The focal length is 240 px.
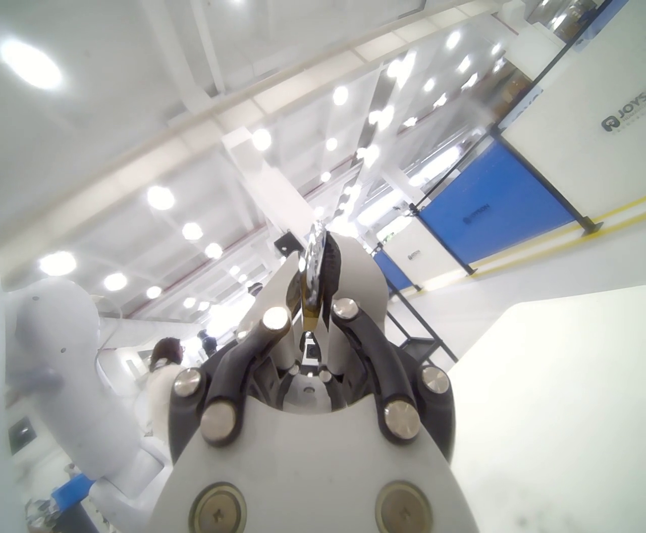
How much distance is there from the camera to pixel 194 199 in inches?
177.99

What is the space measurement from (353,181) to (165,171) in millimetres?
5021

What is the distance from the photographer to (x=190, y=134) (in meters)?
3.540

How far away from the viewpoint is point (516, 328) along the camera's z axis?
1.696 feet

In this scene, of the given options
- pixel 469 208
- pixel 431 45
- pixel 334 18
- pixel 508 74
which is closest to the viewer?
pixel 469 208

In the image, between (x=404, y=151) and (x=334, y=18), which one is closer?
(x=334, y=18)

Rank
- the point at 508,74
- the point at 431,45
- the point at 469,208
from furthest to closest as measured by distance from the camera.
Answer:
the point at 508,74
the point at 431,45
the point at 469,208

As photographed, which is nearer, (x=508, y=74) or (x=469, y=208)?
(x=469, y=208)

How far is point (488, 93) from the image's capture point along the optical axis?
614.3 cm

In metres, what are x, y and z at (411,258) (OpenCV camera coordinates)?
(1.409, 0.058, 3.651)

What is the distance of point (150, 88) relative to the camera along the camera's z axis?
3.040 metres

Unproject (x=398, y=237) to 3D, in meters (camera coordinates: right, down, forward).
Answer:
(1.198, -0.249, 3.578)

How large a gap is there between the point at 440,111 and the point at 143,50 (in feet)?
22.670

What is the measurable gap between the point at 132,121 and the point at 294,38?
2.723 metres

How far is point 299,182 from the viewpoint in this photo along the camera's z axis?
5.930 m

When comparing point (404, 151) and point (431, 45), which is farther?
point (404, 151)

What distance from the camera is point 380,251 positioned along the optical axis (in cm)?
401.4

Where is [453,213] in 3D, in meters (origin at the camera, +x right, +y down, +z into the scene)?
(1.520, -0.463, 2.667)

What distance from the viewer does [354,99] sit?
4.952 m

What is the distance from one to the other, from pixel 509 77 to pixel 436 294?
6373mm

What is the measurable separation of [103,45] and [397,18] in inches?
196.11

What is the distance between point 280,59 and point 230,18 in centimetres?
101.0

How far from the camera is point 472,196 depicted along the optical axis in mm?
2382
